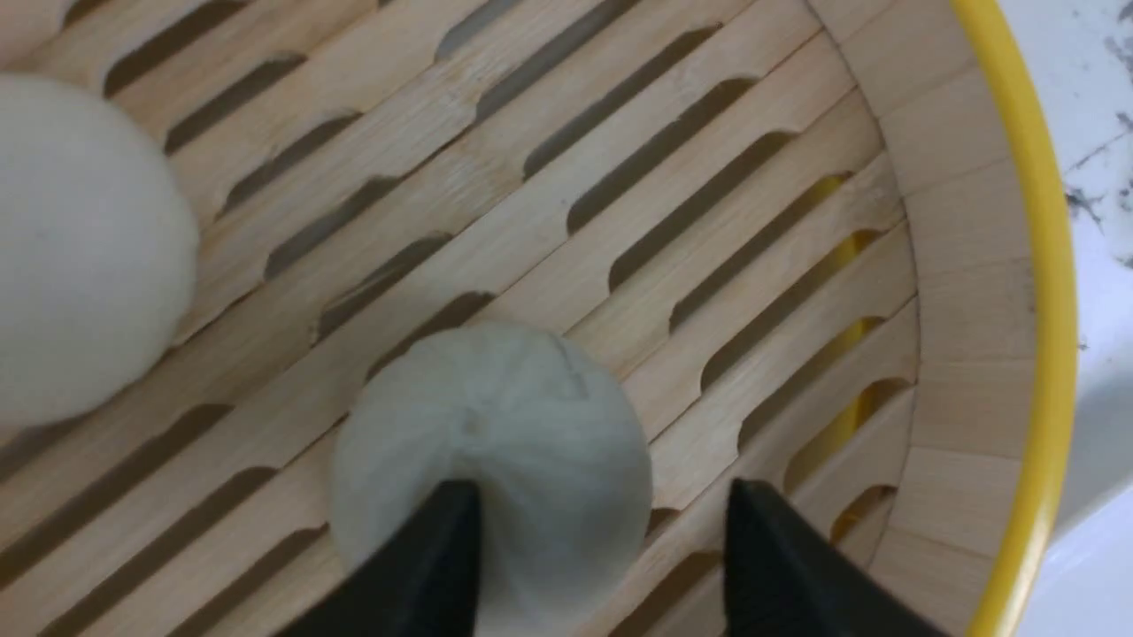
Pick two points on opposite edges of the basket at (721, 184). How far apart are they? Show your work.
Physical size ≈ 14.9 cm
Edge pixels: (186, 318), (1074, 318)
Size in the image = 1074 − 186 = 888 px
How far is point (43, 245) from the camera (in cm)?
11.3
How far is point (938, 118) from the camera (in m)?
0.147
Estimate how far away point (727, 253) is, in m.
0.158
